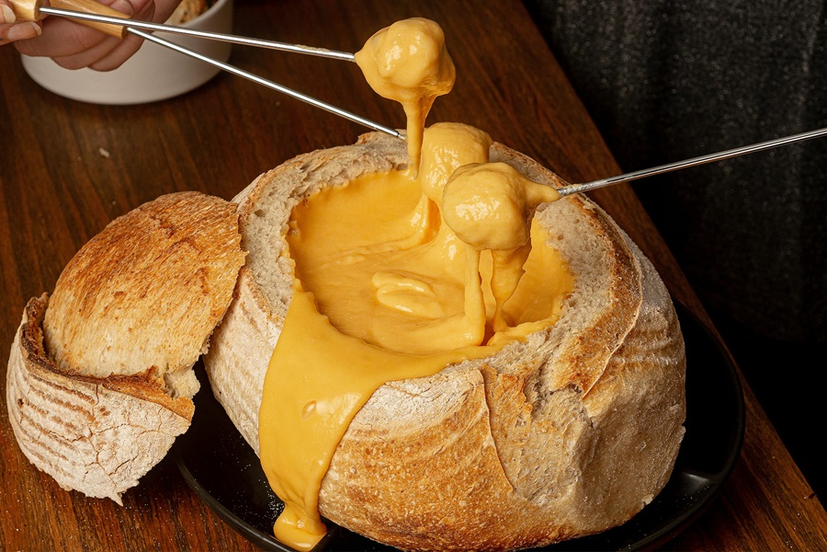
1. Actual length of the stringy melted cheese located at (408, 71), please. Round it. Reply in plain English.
The longest visible dimension of the stringy melted cheese located at (408, 71) is 7 cm.
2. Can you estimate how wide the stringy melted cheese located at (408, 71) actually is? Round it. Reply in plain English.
The stringy melted cheese located at (408, 71) measures 4 cm across.
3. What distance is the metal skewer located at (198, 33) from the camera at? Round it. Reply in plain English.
Relative to the camera, the metal skewer located at (198, 33) sits at a depth of 71 cm.
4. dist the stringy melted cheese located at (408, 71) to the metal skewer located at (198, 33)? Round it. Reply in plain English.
A straight line from the stringy melted cheese located at (408, 71) to the metal skewer located at (198, 33) would be 12 cm long.
